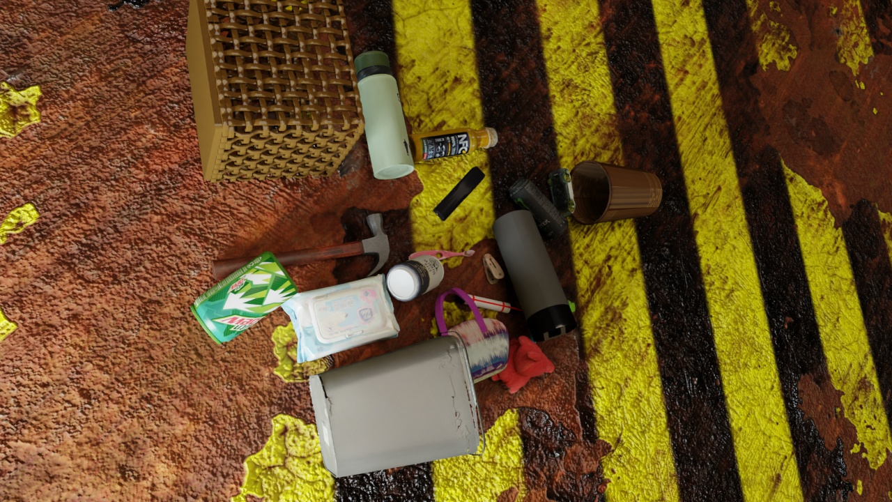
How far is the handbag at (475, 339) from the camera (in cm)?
113.7
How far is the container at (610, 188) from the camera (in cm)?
133.9
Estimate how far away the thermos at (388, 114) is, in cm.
118.2
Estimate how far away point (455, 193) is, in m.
1.236
